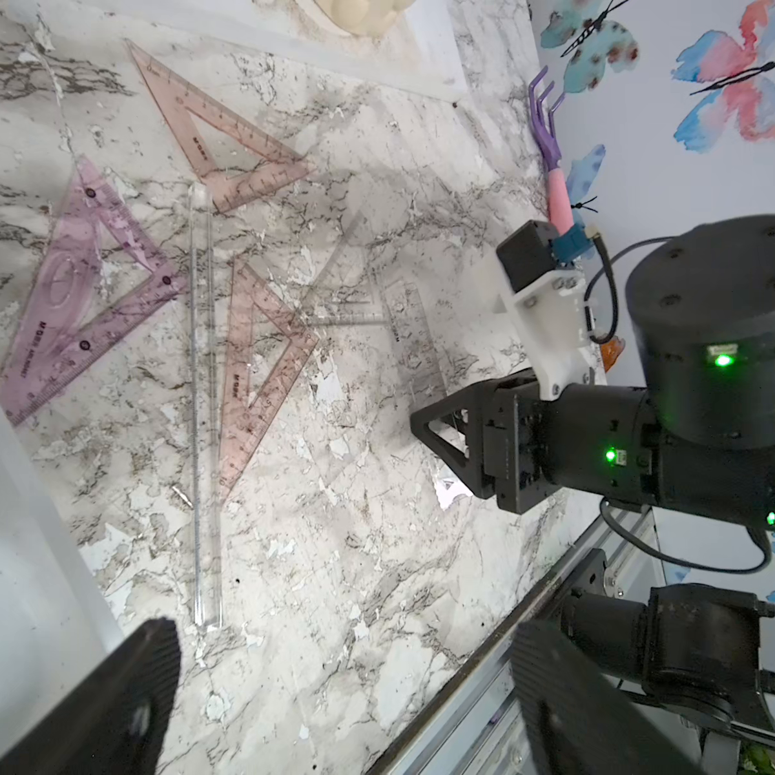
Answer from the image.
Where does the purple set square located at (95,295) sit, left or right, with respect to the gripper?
left
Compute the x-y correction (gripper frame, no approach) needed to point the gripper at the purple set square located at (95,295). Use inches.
4.5 in to the left, 1.4 in up
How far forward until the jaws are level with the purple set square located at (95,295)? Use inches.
5.4 in
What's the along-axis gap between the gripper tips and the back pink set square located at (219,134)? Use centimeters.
22.8 cm
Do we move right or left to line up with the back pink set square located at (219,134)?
left
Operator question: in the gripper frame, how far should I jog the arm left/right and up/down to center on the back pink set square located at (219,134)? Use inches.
2.9 in to the left, 4.0 in up
